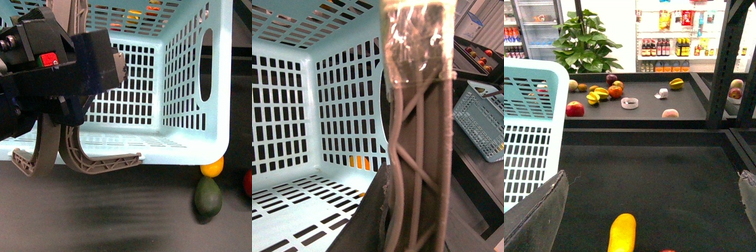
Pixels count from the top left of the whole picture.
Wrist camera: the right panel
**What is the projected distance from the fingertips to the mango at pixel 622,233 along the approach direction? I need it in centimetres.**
21.8 cm

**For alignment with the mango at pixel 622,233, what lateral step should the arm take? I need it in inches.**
1.2 in to the left

